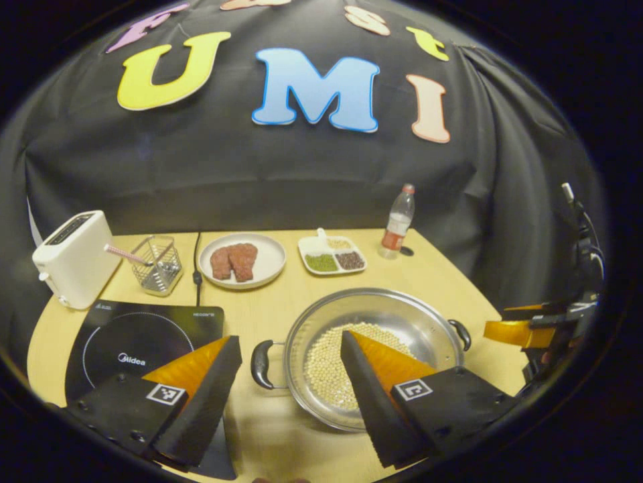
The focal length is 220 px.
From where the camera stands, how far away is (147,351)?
19.9 cm

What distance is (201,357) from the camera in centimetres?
10.0

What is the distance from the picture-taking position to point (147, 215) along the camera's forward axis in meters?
0.51

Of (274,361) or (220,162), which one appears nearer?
(274,361)

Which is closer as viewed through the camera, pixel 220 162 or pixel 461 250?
pixel 220 162

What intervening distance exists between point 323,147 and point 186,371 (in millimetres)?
642

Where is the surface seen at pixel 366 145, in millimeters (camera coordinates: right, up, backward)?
(150, 336, -600)

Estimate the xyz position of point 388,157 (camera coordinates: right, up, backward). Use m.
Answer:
(0.233, 0.309, -0.640)

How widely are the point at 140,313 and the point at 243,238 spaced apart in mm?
374

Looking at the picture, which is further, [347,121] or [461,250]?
[461,250]

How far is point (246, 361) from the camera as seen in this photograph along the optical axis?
0.929 ft

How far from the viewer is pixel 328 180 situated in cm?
64.2

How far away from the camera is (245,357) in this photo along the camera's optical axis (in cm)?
29.2

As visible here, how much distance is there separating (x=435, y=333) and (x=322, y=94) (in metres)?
0.70

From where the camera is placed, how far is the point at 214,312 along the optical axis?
1.011 ft

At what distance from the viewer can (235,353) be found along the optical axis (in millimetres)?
127

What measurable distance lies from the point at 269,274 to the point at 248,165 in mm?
351
